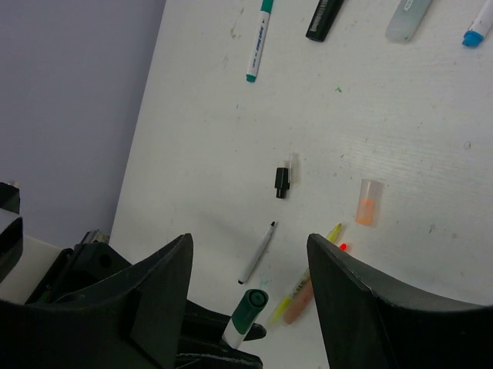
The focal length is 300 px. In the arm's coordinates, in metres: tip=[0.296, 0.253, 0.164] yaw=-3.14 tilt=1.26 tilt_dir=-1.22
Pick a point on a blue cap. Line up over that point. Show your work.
Blue cap: pixel (473, 38)
Spot straight below the gripper: (385, 239)
Offset right in the image ≈ 0.082 m
Offset up in the image ≈ 0.139 m
Image right, in the arm's axes = (cos(yaw), sin(yaw)) = (cos(-3.14), sin(-3.14)) = (-1.000, -0.002)
Image up, in the arm's axes = (-sin(yaw), cos(yaw)) = (0.002, -1.000)
Move = offset right × image right + offset up × image up = 0.082 × (-1.000, -0.002) + 0.139 × (0.002, -1.000) = (-0.082, -0.139) m
New position = tip + move = (0.296, 0.253) + (-0.082, -0.139) = (0.214, 0.114) m
Length of the move = √((-0.082)² + (-0.139)²) = 0.161 m
Lined up before the move (within 0.02 m)? 0.161 ≥ 0.02, so no
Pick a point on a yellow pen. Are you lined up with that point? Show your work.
Yellow pen: pixel (281, 307)
Spot straight below the gripper: (385, 239)
Offset right in the image ≈ -0.113 m
Offset up in the image ≈ -0.065 m
Image right, in the arm's axes = (cos(yaw), sin(yaw)) = (cos(-3.14), sin(-3.14)) = (-1.000, -0.002)
Image up, in the arm's axes = (-sin(yaw), cos(yaw)) = (0.002, -1.000)
Move = offset right × image right + offset up × image up = -0.113 × (-1.000, -0.002) + (-0.065) × (0.002, -1.000) = (0.113, 0.065) m
New position = tip + move = (0.296, 0.253) + (0.113, 0.065) = (0.409, 0.318) m
Length of the move = √(0.113² + 0.065²) = 0.130 m
Lined up (within 0.02 m)? 0.130 ≥ 0.02, so no
